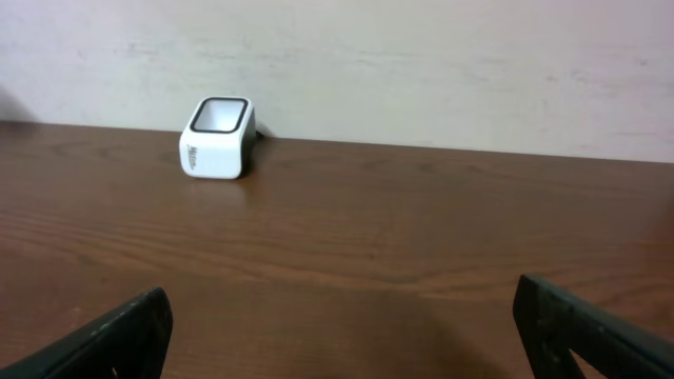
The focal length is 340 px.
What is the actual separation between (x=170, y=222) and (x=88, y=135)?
0.36 metres

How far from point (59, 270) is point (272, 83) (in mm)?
391

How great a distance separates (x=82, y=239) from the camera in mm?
368

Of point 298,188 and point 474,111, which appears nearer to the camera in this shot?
point 298,188

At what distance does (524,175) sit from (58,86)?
82.5cm

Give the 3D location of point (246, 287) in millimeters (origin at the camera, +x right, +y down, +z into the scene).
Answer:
(-81, 92, 316)

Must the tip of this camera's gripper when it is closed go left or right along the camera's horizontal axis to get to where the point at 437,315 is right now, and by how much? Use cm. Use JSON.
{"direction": "right", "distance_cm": 8.9}

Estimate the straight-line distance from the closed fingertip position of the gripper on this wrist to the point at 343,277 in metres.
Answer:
0.24

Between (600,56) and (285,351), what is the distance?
0.58 metres

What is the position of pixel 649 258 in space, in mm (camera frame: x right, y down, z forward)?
(337, 75, 362)

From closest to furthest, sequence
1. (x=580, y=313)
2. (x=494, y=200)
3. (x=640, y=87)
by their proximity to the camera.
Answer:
(x=580, y=313)
(x=494, y=200)
(x=640, y=87)

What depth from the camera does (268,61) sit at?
0.56m

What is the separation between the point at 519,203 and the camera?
45.1 cm

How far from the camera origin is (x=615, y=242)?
15.10 inches

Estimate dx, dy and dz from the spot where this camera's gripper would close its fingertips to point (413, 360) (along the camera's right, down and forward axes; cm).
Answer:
(6.0, 9.6, 16.3)

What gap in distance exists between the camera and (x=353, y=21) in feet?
1.69

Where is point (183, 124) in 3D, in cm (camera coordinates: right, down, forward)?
(-27.9, -11.8, 63.3)

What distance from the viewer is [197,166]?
47.8 cm

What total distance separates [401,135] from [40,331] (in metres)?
0.52

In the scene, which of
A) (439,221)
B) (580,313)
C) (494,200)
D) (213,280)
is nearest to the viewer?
(580,313)

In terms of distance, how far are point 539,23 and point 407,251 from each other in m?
0.39

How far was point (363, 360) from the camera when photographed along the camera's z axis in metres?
0.26

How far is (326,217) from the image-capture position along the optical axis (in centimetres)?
41.4

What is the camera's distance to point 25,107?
0.66m

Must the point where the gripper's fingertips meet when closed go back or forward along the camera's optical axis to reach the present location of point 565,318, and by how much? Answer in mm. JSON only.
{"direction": "back", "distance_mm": 20}

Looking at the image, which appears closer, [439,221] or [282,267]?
[282,267]

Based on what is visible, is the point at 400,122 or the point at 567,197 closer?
the point at 567,197
